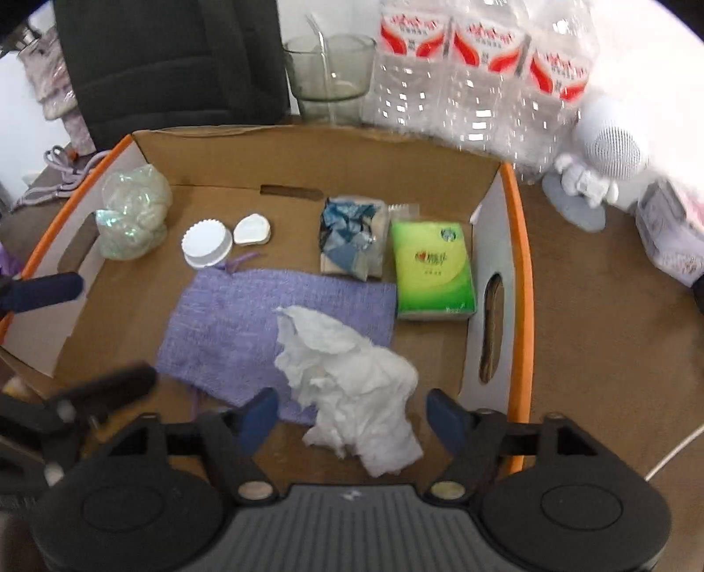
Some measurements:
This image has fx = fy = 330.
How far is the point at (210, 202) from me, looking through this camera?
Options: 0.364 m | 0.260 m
0.260 m
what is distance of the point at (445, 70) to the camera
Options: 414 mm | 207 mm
207 mm
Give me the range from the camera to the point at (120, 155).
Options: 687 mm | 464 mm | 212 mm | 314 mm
212 mm
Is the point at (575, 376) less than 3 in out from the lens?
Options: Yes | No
No
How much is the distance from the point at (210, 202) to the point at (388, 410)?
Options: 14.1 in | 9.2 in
9.2 in
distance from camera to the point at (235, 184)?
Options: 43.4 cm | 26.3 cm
26.3 cm
